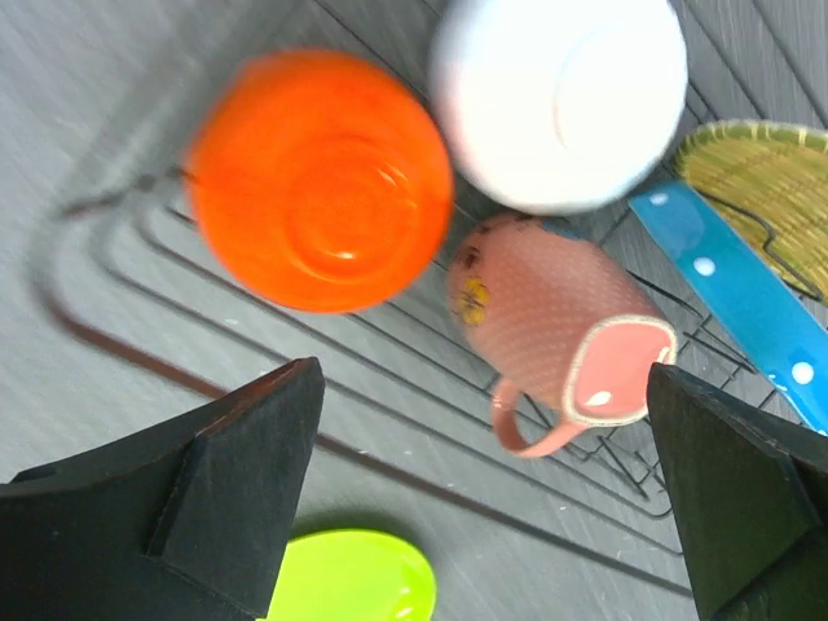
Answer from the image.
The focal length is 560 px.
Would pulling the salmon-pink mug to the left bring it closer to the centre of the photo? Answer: yes
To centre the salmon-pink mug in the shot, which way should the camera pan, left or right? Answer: right
